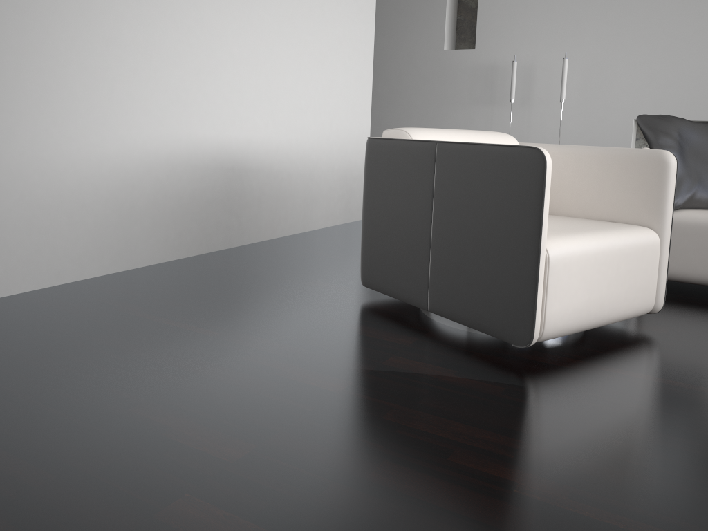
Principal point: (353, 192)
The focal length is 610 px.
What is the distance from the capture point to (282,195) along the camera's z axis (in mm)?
3790

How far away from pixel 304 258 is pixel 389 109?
10.6ft

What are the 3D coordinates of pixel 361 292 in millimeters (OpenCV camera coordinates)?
(31, 426, 2584)

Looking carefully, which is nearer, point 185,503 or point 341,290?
point 185,503

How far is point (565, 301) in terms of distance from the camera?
1877 mm

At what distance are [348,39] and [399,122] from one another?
191cm

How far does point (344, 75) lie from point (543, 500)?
3.47 metres

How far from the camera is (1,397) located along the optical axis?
4.87 feet

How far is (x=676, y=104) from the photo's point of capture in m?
4.88

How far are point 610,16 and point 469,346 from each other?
4.06 m

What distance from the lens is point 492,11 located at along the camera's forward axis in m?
5.57

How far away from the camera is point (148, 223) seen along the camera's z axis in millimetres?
2891

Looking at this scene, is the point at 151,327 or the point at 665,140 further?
the point at 665,140

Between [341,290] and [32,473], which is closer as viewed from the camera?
[32,473]

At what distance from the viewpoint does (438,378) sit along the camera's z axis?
1712 millimetres

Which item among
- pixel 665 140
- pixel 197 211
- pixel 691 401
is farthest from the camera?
pixel 197 211

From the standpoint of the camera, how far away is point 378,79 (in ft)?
20.3

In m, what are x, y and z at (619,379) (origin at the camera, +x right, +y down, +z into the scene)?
(0.77, 0.54, 1.76)

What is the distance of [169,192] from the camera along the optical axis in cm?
299

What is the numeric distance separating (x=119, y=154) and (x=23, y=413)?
4.90 feet

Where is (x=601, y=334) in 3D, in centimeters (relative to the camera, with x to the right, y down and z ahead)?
(88, 50, 216)

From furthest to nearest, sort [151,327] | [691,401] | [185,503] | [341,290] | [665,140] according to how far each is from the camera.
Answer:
[665,140]
[341,290]
[151,327]
[691,401]
[185,503]

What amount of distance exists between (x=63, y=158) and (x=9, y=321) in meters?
0.72
